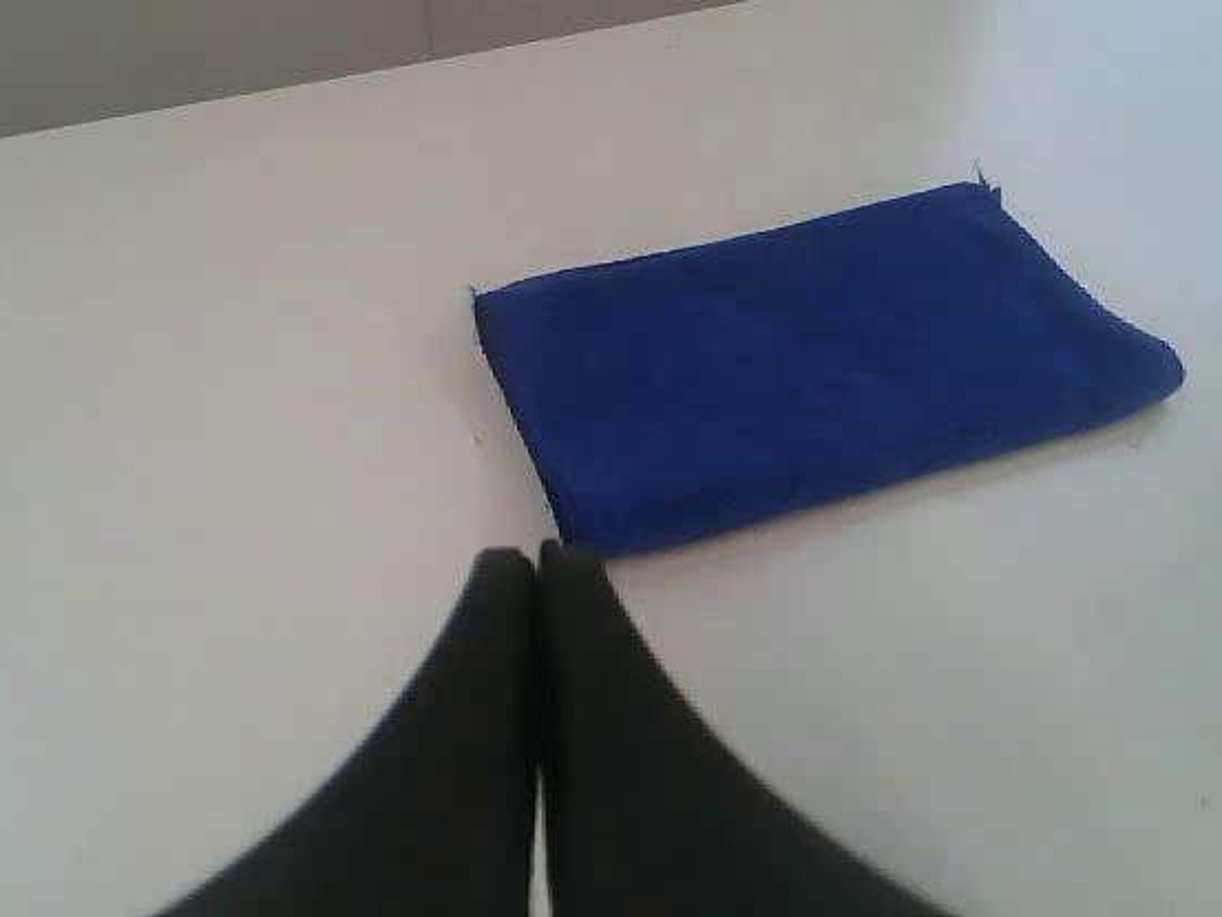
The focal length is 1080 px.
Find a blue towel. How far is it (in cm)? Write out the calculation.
Pixel: (823, 356)
Opposite edges: (520, 431), (1092, 297)
Size in pixels = √((1092 - 520)² + (431 - 297)²) = 587 px
Physical size ≈ 28.4 cm
Distance = focal length · physical size / size in pixels = 1080 · 28.4 / 587 = 52.3 cm
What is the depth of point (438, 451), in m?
0.489
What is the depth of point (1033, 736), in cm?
38.0
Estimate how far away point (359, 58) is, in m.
1.003
